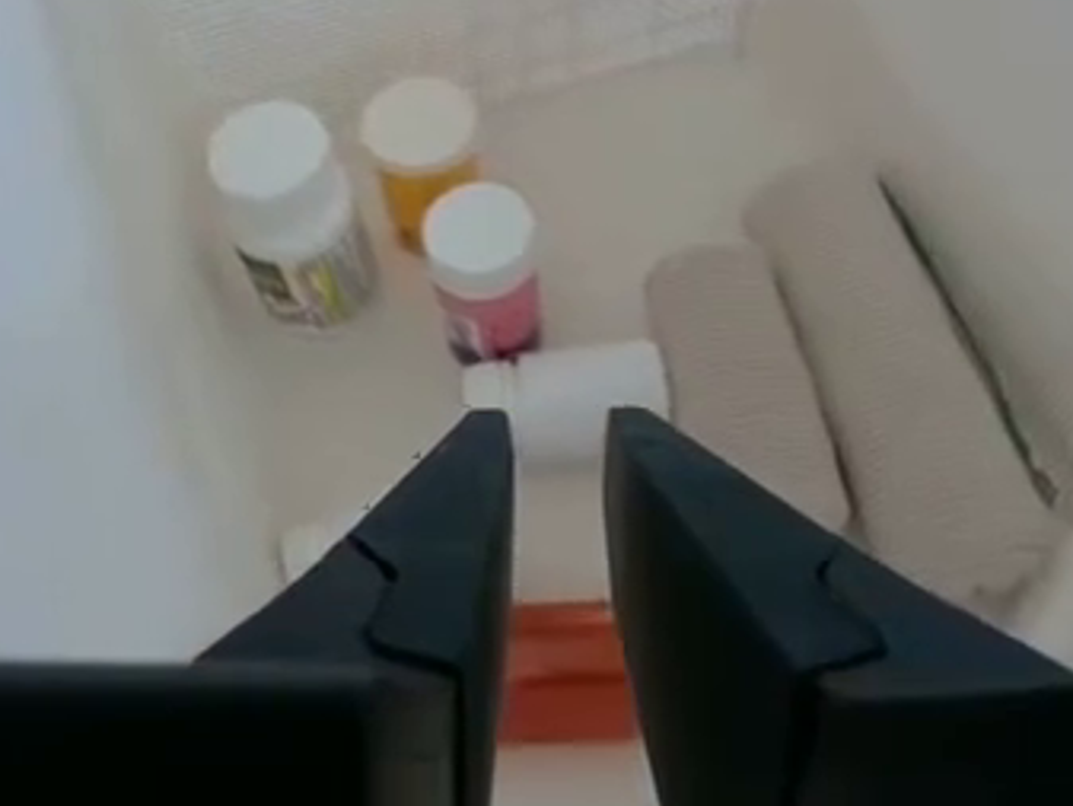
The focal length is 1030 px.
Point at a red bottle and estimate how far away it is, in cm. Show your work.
Position in the image: (565, 661)
Edge pixels: (566, 603), (566, 743)
Size in the image = 743 - 603 = 140 px
Real size ≈ 4.3 cm
Depth = focal length × real size / size in the image = 1030 × 4.3 / 140 = 31.6 cm
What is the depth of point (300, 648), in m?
0.060
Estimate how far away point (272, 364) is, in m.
0.422
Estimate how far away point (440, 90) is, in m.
0.410
